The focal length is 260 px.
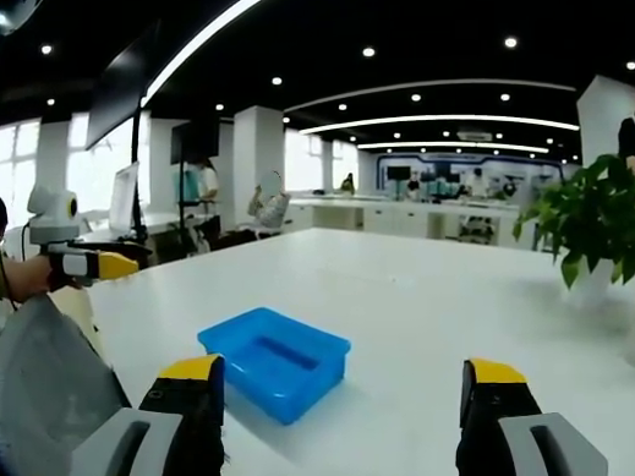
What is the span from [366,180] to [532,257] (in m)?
4.915

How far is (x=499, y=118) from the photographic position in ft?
11.393

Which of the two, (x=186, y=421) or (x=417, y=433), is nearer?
(x=186, y=421)

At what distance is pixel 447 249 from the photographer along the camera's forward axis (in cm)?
92.2

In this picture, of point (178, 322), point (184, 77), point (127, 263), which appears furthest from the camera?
point (184, 77)

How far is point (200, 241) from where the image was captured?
2.400 metres

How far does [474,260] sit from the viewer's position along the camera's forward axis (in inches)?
29.67

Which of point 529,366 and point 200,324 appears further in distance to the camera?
point 200,324

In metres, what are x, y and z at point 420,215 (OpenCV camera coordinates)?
(1.087, -0.235, 2.583)

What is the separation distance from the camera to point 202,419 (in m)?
0.086

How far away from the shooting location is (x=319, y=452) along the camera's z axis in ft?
0.596

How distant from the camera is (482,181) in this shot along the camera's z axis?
440.5cm

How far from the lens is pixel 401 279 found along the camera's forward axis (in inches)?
24.66

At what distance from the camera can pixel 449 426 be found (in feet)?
0.620

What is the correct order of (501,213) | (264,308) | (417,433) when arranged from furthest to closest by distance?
(501,213)
(264,308)
(417,433)

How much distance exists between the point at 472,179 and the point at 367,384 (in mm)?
5458

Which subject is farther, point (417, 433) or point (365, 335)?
point (365, 335)

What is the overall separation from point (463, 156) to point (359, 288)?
5.272 m

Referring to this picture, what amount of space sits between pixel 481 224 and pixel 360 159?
286.9cm

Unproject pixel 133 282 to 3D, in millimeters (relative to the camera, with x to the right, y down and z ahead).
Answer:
(-537, 126, 605)

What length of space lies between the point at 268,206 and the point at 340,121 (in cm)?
346.4

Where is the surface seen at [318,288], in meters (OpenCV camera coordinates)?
(0.002, 0.118, 0.598)

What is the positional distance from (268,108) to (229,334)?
443.9cm
